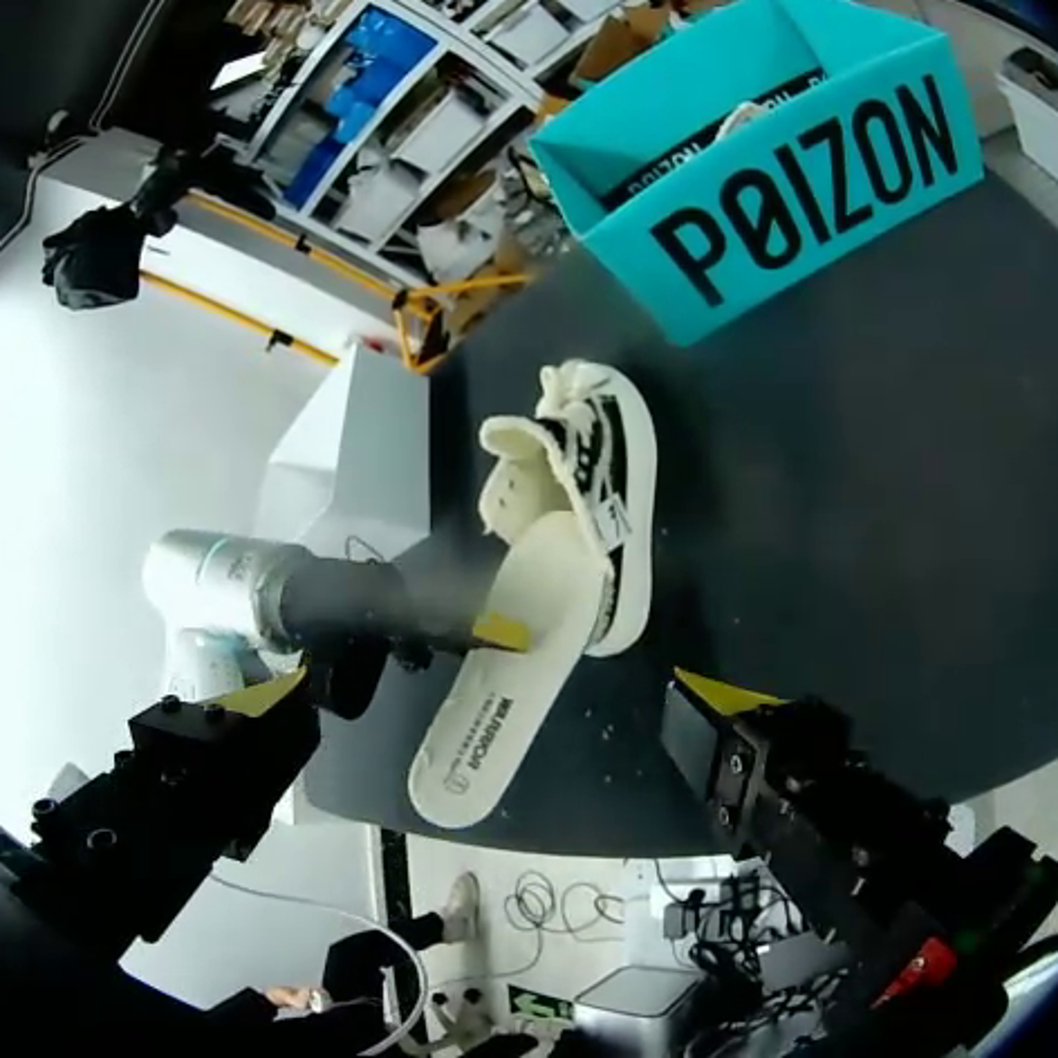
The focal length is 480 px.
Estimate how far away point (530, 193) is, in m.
1.433
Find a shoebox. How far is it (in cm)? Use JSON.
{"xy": [707, 218], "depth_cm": 26.8}
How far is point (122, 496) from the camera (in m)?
1.300
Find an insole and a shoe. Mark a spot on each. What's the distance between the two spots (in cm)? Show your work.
Insole: pixel (548, 586), depth ≈ 33.4 cm
Shoe: pixel (583, 458), depth ≈ 33.8 cm
Gap across the image ≈ 9.5 cm
Depth gap = 33.8 - 33.4 = 0.4 cm
Distance = √(gap across the image² + depth gap²) = √(9.5² + 0.4²) = 9.5 cm
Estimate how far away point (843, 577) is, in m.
0.242
